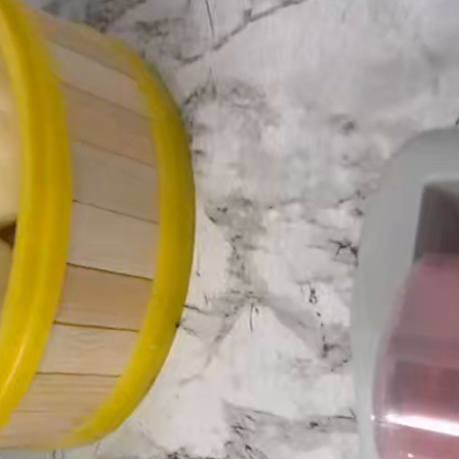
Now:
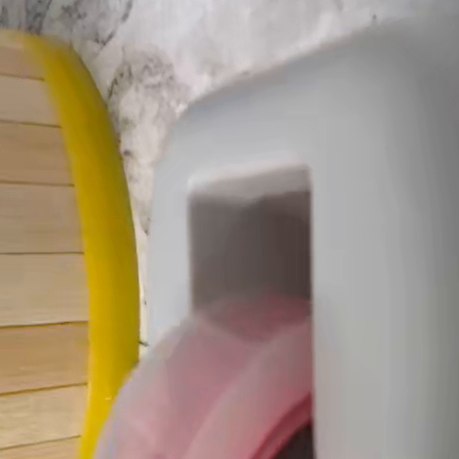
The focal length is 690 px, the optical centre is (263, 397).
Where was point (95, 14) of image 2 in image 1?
[180, 37]
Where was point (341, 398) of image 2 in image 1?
out of view
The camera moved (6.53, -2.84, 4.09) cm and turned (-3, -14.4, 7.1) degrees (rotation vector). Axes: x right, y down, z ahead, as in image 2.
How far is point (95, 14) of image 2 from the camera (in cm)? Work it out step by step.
In image 1: (180, 37)
Lens distortion: small, but non-square pixels can throw off triangulation
Depth ≈ 20.0 cm
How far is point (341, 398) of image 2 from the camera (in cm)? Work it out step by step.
In image 1: out of view, so can't triangulate
Depth ≈ 6.1 cm
